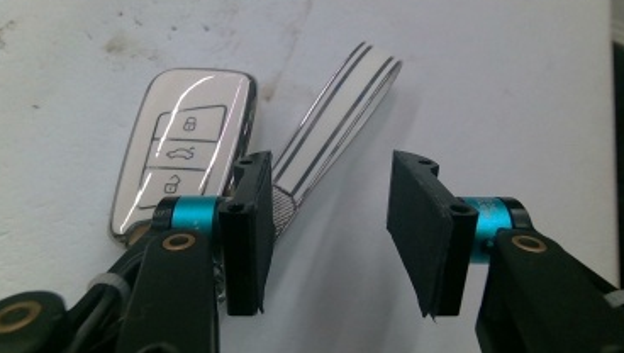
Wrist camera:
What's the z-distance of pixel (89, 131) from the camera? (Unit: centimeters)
13.4 centimeters

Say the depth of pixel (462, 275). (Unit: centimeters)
7.7 centimeters

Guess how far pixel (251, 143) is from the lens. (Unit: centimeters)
13.8 centimeters

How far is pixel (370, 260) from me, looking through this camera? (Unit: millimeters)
124 millimeters

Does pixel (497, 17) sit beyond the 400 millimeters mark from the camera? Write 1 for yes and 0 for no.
0

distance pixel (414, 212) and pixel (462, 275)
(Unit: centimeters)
1.8 centimeters

